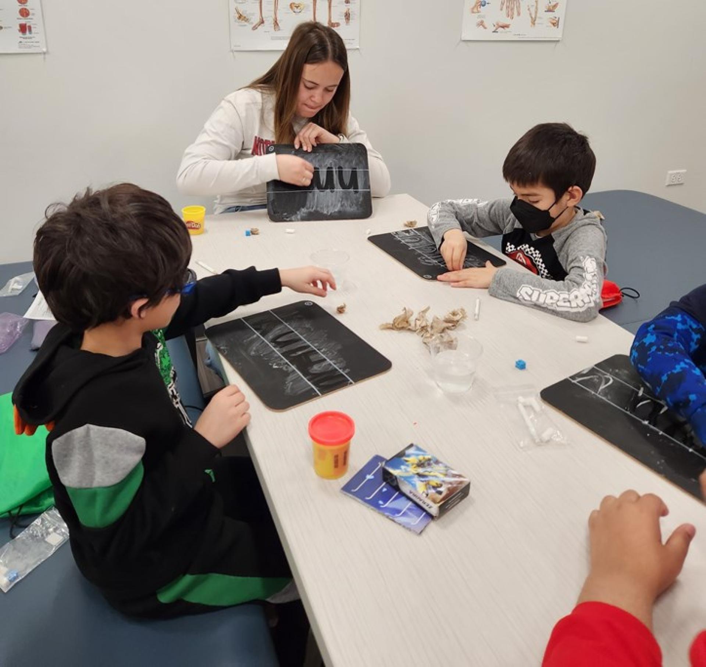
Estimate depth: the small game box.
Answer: Roughly 0.973 m from the viewpoint.
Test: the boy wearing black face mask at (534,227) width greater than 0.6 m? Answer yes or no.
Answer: no
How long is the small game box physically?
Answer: Best guess, 0.104 m.
